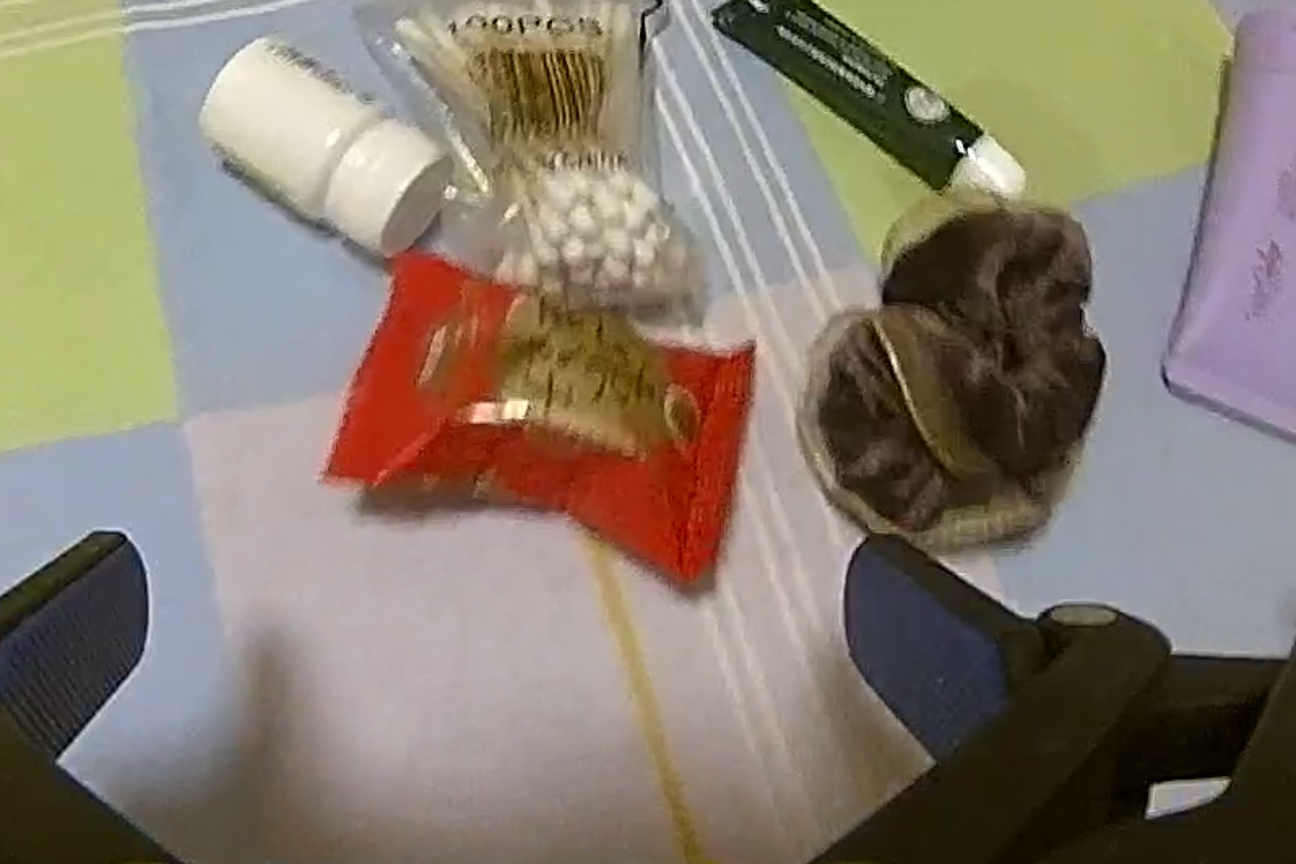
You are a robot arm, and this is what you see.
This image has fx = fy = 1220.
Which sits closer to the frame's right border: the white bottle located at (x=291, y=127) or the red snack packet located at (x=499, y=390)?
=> the red snack packet
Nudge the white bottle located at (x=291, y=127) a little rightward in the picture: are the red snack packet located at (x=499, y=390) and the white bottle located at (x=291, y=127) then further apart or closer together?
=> closer together
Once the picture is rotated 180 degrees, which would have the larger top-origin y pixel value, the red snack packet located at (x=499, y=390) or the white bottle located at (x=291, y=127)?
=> the white bottle
